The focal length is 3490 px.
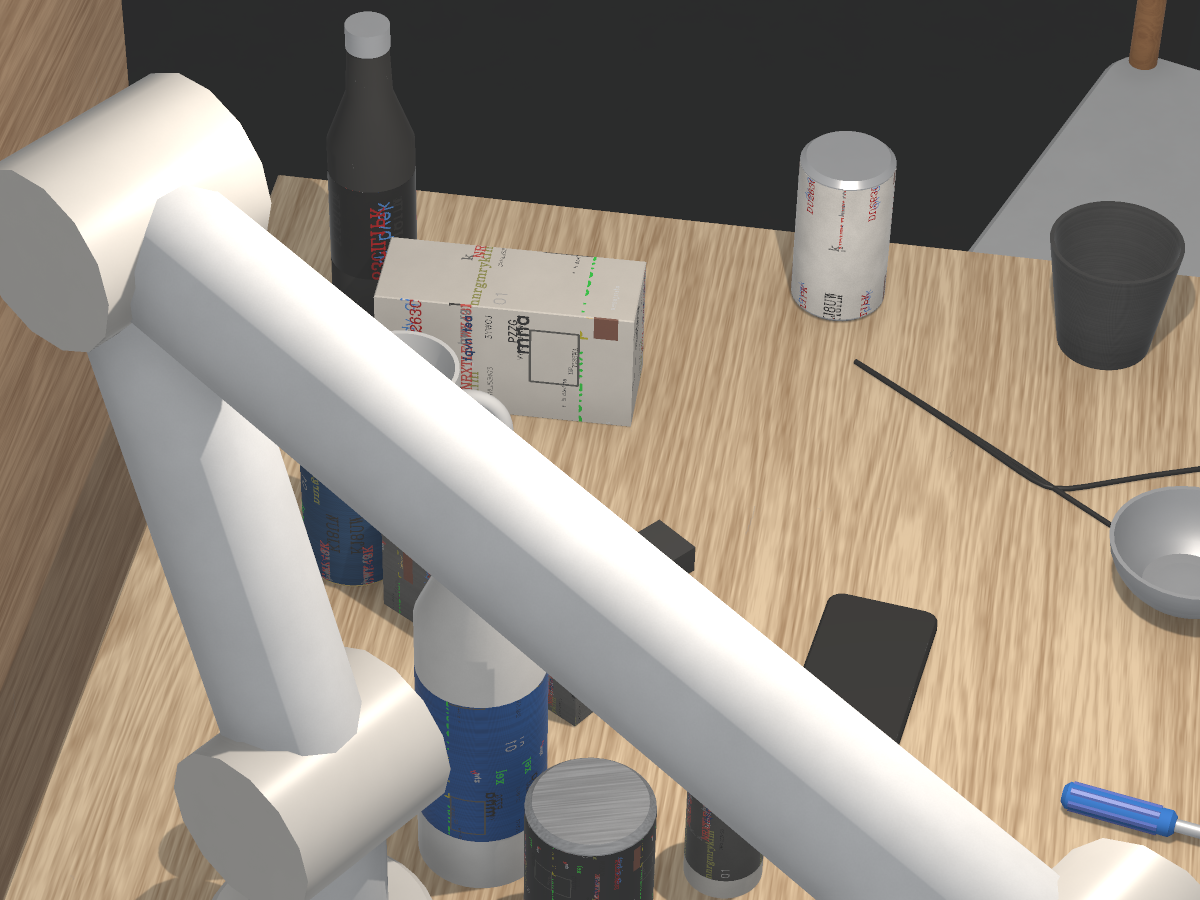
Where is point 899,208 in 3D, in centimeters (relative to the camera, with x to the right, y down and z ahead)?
(34.4, -27.7, 400.7)

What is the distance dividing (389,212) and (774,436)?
0.992 ft

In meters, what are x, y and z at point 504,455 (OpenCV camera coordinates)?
(-0.044, 0.003, 1.619)

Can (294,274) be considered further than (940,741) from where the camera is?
No

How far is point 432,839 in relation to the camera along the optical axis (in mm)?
2032

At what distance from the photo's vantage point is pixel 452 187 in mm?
4021

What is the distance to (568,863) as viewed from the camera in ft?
6.324

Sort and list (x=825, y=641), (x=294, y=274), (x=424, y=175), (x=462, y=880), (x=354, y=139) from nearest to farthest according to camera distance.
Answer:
(x=294, y=274)
(x=462, y=880)
(x=825, y=641)
(x=354, y=139)
(x=424, y=175)

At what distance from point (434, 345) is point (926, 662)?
0.384m

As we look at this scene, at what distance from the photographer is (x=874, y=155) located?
93.89 inches

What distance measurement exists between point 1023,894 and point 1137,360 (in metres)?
0.962

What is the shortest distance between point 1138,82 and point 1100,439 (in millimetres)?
1127

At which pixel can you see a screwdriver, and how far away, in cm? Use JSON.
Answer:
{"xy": [1125, 811], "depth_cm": 207.7}

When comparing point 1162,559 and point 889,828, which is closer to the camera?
point 889,828

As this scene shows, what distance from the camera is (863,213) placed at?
237.7 cm

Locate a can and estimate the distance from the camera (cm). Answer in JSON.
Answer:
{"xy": [843, 225], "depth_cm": 238.2}

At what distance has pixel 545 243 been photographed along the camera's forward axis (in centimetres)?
250.3

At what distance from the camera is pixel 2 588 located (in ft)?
7.754

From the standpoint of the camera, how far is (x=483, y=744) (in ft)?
6.435
